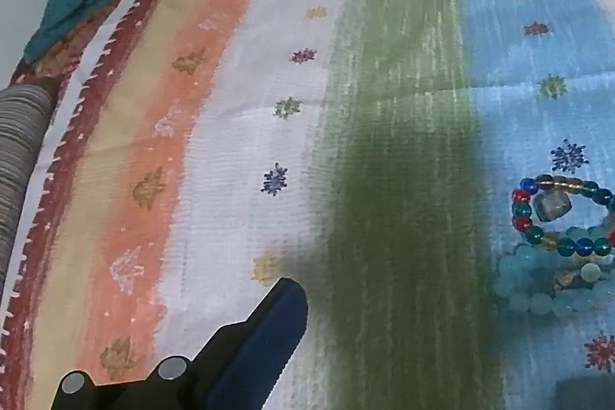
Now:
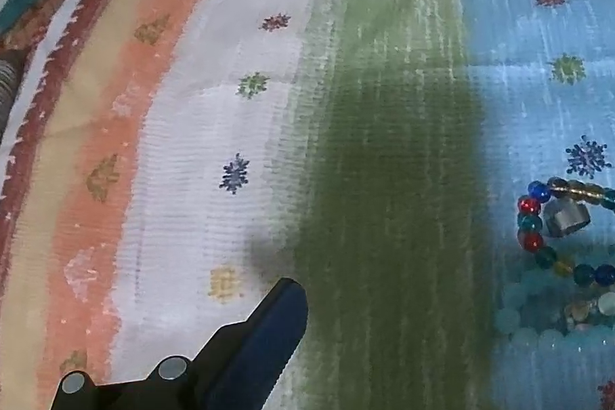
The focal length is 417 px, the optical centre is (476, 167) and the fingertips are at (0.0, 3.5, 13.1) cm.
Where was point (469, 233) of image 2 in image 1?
[472, 220]
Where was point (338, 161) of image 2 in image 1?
[364, 167]
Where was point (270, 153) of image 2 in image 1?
[306, 162]
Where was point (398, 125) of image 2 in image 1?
[412, 137]
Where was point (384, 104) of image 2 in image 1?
[399, 121]
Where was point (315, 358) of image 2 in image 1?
[345, 322]
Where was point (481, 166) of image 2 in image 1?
[481, 169]
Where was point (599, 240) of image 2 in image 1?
[580, 221]
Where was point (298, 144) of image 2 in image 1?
[329, 154]
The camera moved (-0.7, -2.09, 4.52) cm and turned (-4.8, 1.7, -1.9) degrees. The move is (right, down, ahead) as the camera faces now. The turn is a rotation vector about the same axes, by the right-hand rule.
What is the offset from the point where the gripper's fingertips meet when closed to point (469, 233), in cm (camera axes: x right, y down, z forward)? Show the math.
Same point in image 1: (472, 220)
Lens distortion: small
With the camera's turn undone = (472, 220) rotated by (4.8, -1.7, 1.9) degrees = (459, 184)
Disparity in y = 184 - 233 = -49 px
Pixels from centre = 184 - 167 = 17 px
Depth = (focal length · move down - pixels from centre · move ahead) / disparity = (417 · (-2.09) - 17 · 4.52) / (-49) = (-871.53 - 76.84) / (-49) = -948.37 / (-49) = 19.4 cm
Right of the camera = (x - centre x) · depth / focal length = (469 - 476) · 19.4 / 417 = -0.3 cm
Down from the camera = (y - centre y) · depth / focal length = (233 - 167) · 19.4 / 417 = 3.1 cm
From the fingertips = (right, down, depth) - fingertips = (-0.3, 3.1, 19.4) - (0.0, 3.5, 13.1) = (-0.3, -0.4, 6.3) cm
Would the fingertips close on that exact spot? no
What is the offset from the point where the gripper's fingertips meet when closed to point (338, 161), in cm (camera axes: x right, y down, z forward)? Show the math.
Same point in image 1: (364, 167)
Lens distortion: small
With the camera's turn undone = (364, 167) rotated by (4.8, -1.7, 1.9) degrees = (351, 128)
Disparity in y = 128 - 161 = -33 px
Pixels from centre = 128 - 167 = -39 px
Depth = (focal length · move down - pixels from centre · move ahead) / disparity = (417 · (-2.09) - (-39) · 4.52) / (-33) = (-871.53 - (-176.28)) / (-33) = -695.25 / (-33) = 21.1 cm
Right of the camera ≈ -7.2 cm
Down from the camera ≈ -0.3 cm
From the fingertips = (right, down, depth) - fingertips = (-7.2, -0.3, 21.1) - (0.0, 3.5, 13.1) = (-7.2, -3.8, 8.0) cm
Would the fingertips close on that exact spot? no
